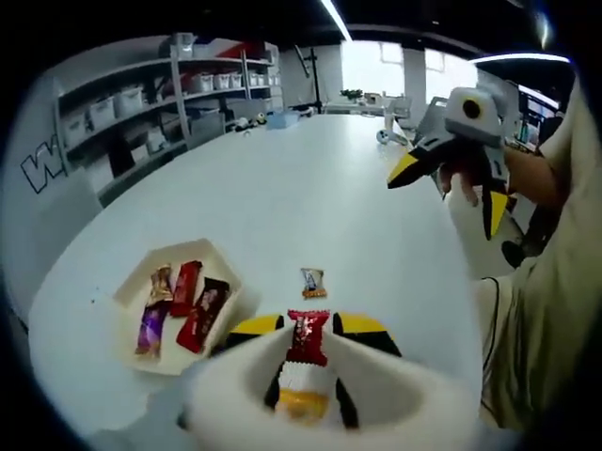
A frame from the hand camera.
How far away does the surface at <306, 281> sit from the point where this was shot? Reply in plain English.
In camera coordinates, the surface at <306, 281> has a depth of 22.7 cm.
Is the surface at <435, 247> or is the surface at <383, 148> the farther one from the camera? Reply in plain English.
Of the surface at <435, 247> and the surface at <383, 148>, the more distant from the viewpoint is the surface at <383, 148>.
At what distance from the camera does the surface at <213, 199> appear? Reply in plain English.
The distance from the camera to the surface at <213, 199> is 43.0 cm.
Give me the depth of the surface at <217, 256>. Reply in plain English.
The range from the camera to the surface at <217, 256> is 24.2 cm.
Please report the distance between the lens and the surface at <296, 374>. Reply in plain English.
The photo places the surface at <296, 374> at a depth of 14.8 cm.
